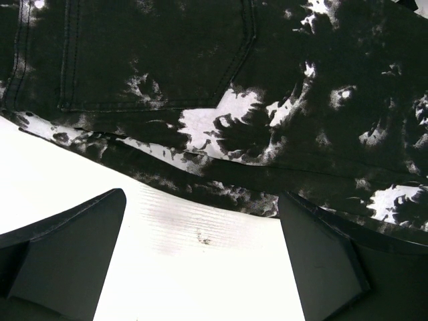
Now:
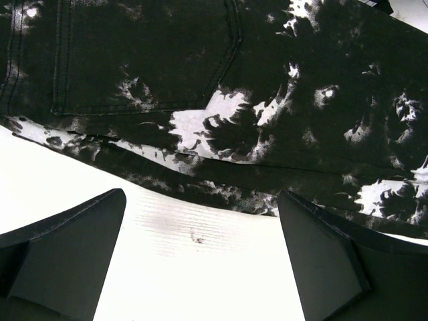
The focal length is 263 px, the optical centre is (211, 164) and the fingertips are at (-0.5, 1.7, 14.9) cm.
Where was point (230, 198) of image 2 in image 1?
[239, 199]
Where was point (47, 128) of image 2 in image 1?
[53, 124]
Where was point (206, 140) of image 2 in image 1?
[217, 140]
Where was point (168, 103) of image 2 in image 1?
[178, 101]
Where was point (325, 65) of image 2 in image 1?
[343, 64]
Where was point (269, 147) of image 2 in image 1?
[281, 149]
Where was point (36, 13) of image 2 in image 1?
[44, 4]
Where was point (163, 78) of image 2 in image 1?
[173, 75]
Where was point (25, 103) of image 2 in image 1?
[31, 98]
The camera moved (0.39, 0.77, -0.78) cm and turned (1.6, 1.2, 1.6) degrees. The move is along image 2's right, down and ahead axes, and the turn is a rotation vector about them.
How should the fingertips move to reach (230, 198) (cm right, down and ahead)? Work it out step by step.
In image 1: (239, 199)
Lens distortion: small
With the camera's turn undone = (239, 199) rotated by (-1.6, -1.2, -1.6) degrees = (235, 206)
Disparity in y = 206 - 198 = 8 px, too small to triangulate
Estimated depth ≈ 29.1 cm
Right of the camera = (x - centre x) * depth / focal length = (230 - 211) * 29.1 / 263 = 2.1 cm
Down from the camera = (y - centre y) * depth / focal length = (198 - 164) * 29.1 / 263 = 3.8 cm
Offset = (right, down, depth) - fingertips = (2.1, 3.8, 29.1) - (-0.5, 1.7, 14.9) = (2.6, 2.1, 14.2) cm
Between the fingers? no
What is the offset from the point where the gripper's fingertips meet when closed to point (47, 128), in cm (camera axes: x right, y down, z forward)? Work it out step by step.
In image 1: (53, 124)
Lens distortion: small
With the camera's turn undone = (53, 124) rotated by (-1.6, -1.2, -1.6) degrees = (45, 136)
Disparity in y = 136 - 128 = 8 px, too small to triangulate
Estimated depth ≈ 24.7 cm
Right of the camera ≈ -15.7 cm
Down from the camera ≈ -3.4 cm
Offset = (right, down, depth) - fingertips = (-15.7, -3.4, 24.7) - (-0.5, 1.7, 14.9) = (-15.2, -5.1, 9.8) cm
Between the fingers? no
